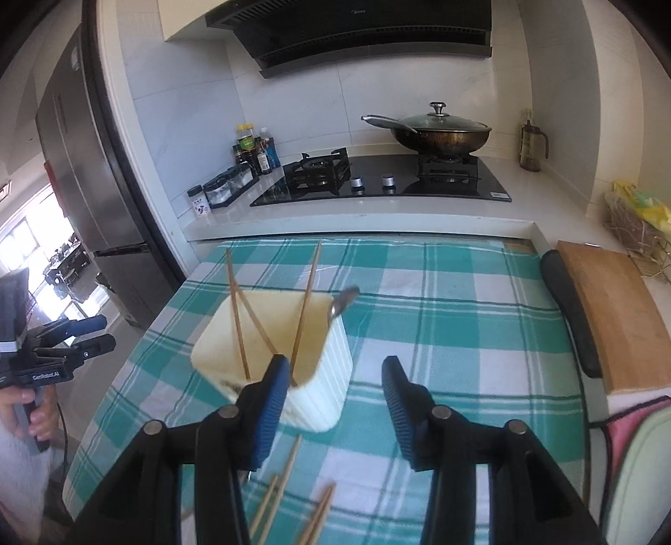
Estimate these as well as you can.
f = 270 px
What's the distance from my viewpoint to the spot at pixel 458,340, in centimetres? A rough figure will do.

Its depth is about 36 centimetres.

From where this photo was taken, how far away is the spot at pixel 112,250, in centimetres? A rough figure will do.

It's about 95 centimetres away.

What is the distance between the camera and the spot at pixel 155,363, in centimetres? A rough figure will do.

Looks like 42 centimetres.

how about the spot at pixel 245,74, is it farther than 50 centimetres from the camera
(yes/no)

Yes.

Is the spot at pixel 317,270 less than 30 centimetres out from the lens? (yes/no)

No.

